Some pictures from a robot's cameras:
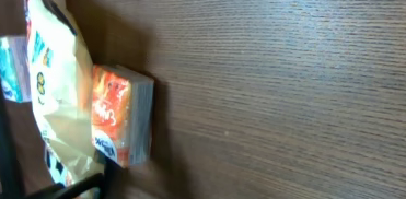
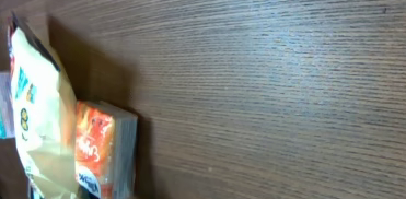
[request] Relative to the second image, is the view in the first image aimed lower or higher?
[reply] Lower.
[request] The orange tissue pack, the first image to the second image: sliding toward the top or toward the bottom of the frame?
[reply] Toward the bottom.
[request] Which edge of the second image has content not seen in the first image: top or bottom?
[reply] Top.
